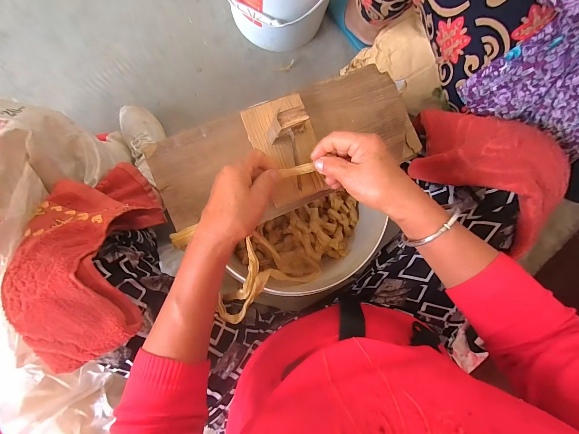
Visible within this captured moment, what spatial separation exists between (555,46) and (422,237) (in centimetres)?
33.5

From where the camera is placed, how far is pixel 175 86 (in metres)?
0.729

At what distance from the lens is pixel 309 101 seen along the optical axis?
0.426 meters

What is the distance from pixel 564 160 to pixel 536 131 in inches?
1.84

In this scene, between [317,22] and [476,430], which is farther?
[317,22]

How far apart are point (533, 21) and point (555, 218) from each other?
0.670 metres

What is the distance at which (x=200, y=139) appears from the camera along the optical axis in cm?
40.5

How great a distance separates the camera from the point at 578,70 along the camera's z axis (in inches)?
14.18

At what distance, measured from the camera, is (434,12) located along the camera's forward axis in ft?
1.354

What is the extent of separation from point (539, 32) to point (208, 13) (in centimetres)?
73.2

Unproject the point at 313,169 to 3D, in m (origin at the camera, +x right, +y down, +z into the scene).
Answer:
(0.030, -0.060, 0.348)

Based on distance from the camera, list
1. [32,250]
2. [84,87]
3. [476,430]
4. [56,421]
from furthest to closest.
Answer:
1. [84,87]
2. [56,421]
3. [32,250]
4. [476,430]

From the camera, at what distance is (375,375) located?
264 millimetres

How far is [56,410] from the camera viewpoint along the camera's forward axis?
452 mm

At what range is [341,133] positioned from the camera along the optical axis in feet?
1.051

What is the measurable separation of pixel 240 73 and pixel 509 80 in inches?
23.58

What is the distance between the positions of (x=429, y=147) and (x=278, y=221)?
0.973ft

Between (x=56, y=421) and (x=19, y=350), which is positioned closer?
(x=19, y=350)

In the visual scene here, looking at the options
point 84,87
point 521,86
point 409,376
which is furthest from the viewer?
point 84,87

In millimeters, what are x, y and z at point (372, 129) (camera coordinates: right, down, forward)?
(128, -135, 429)

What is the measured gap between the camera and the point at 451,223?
286 millimetres

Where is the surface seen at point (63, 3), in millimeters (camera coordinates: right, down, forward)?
(-584, -553, 724)

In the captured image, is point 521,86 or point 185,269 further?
point 521,86
